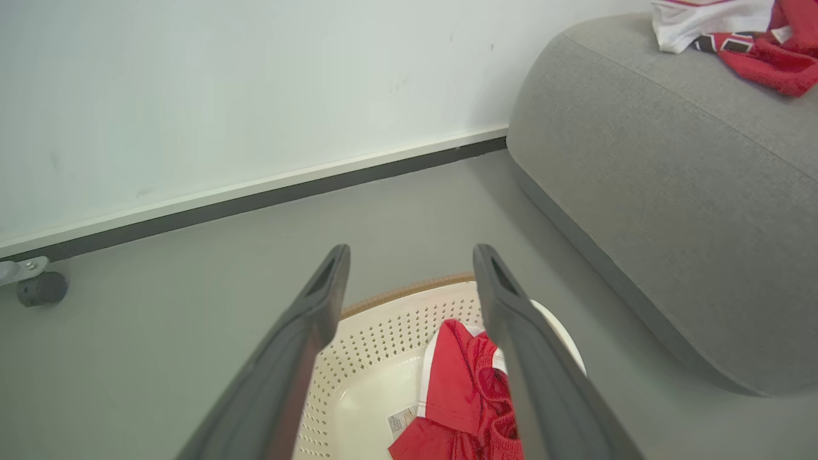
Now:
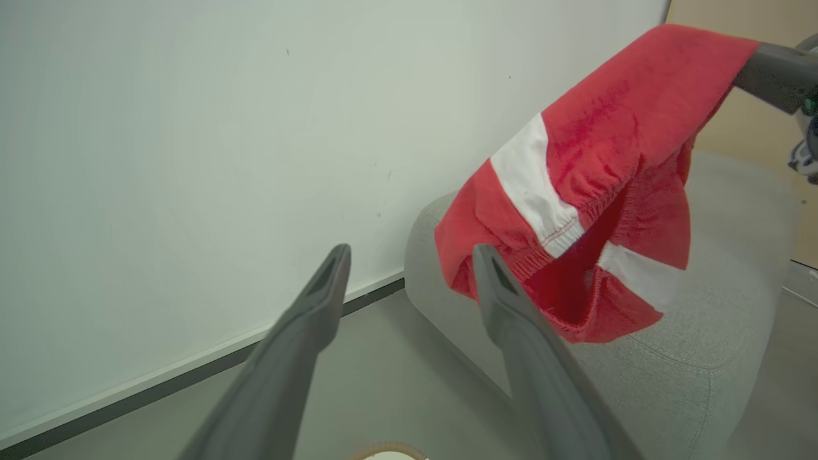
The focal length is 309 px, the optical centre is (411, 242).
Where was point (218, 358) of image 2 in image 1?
[306, 185]
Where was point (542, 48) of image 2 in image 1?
out of view
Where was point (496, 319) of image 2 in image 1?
on the gripper
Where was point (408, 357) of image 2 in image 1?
[496, 217]
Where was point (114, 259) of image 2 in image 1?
[208, 47]
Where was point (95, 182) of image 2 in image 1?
out of view
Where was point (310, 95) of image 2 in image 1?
out of view
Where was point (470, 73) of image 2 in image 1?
out of view
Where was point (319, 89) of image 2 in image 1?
out of view
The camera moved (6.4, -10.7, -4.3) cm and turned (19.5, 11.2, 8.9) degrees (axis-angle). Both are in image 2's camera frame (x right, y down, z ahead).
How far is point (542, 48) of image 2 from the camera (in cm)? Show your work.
Same point in image 1: out of view, so can't triangulate
Depth by eye: about 82.8 cm
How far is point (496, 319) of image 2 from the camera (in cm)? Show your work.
Same point in image 1: it moves with the camera, so can't triangulate
Depth by eye: about 9.1 cm
